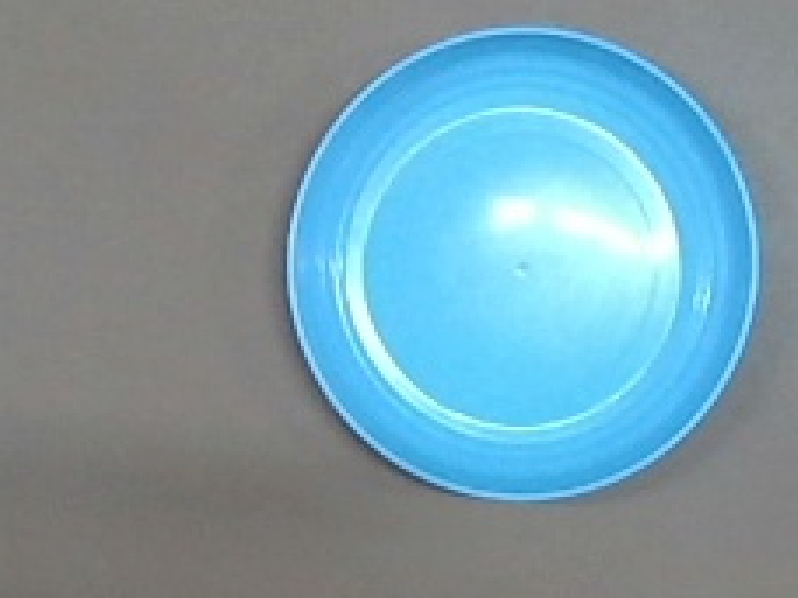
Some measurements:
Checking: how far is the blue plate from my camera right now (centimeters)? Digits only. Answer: 58.8
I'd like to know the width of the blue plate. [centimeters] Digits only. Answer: 19.7
